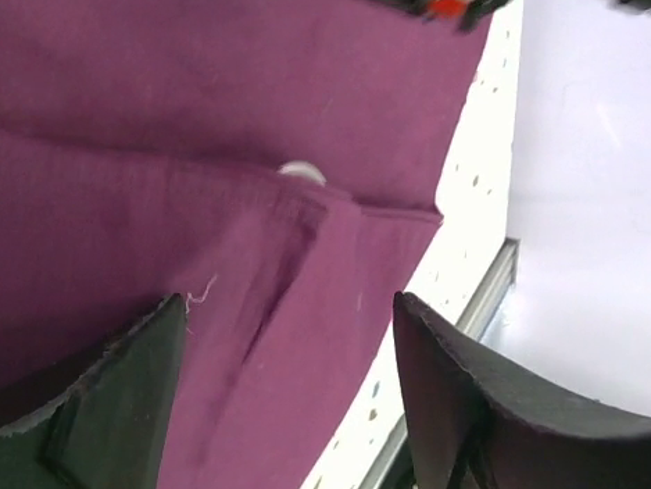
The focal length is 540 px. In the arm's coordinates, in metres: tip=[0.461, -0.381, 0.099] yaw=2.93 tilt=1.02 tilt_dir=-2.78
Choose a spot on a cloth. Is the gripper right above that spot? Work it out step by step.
Cloth: pixel (93, 85)
Spot straight below the gripper: (208, 266)
Offset right in the image ≈ -0.003 m
Offset up in the image ≈ 0.051 m
Image right, in the arm's axes = (cos(yaw), sin(yaw)) = (cos(2.93), sin(2.93)) = (-0.978, 0.210)
Image up, in the arm's axes = (-sin(yaw), cos(yaw)) = (-0.210, -0.978)
Move = offset right × image right + offset up × image up = -0.003 × (-0.978, 0.210) + 0.051 × (-0.210, -0.978) = (-0.008, -0.051) m
New position = tip + move = (0.461, -0.381) + (-0.008, -0.051) = (0.453, -0.432) m
Distance to move = √((-0.008)² + (-0.051)²) = 0.052 m
Lined up (within 0.02 m)? 0.052 ≥ 0.02, so no
